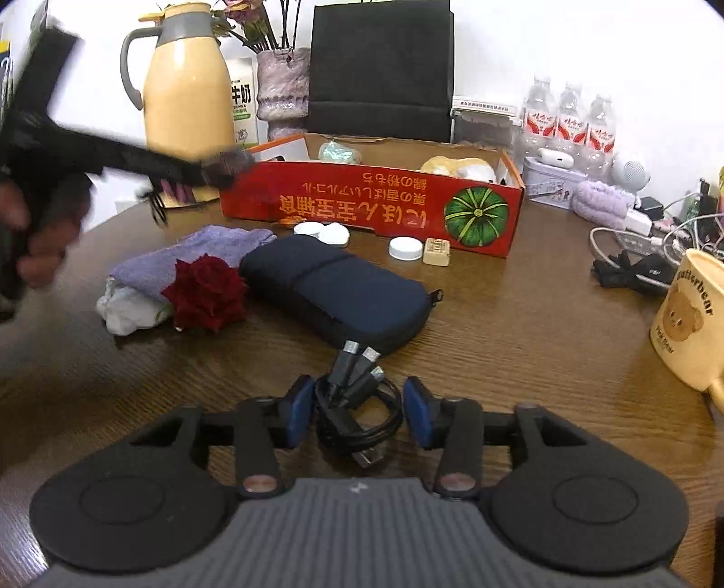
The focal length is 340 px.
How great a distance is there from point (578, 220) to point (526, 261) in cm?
22.2

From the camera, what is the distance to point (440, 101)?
18.01 inches

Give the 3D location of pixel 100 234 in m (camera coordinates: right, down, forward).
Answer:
(-0.368, -0.098, 0.363)

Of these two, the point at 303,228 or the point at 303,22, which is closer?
the point at 303,228

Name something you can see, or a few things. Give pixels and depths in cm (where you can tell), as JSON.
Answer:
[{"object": "purple cloth", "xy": [199, 249]}, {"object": "navy pouch", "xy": [335, 285], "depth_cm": 20.5}, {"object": "yellow thermos", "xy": [188, 91], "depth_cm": 33.2}]

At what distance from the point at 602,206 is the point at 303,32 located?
611 mm

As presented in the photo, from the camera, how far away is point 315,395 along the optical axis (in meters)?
0.128

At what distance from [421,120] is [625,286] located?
0.396m

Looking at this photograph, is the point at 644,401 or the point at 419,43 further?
the point at 419,43

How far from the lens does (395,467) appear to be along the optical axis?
0.132m

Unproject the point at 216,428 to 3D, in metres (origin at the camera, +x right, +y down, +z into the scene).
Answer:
(-0.039, 0.034, 0.081)

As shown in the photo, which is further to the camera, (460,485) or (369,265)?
(369,265)

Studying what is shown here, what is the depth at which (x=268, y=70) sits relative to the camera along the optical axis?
49.9 centimetres

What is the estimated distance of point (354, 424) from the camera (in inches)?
4.83

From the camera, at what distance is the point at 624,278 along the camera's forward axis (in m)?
0.260

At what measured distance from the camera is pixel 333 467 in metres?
0.131

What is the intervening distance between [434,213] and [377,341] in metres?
0.165

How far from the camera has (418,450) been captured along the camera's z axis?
141mm
